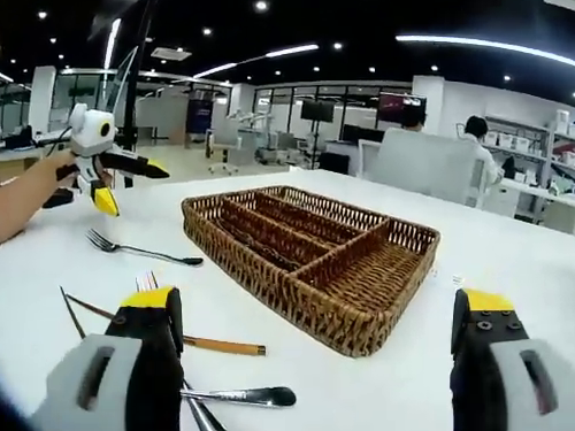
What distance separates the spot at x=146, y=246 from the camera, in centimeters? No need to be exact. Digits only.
32
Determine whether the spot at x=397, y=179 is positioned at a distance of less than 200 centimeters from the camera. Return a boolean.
True
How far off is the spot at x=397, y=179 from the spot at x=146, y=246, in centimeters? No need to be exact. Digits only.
94
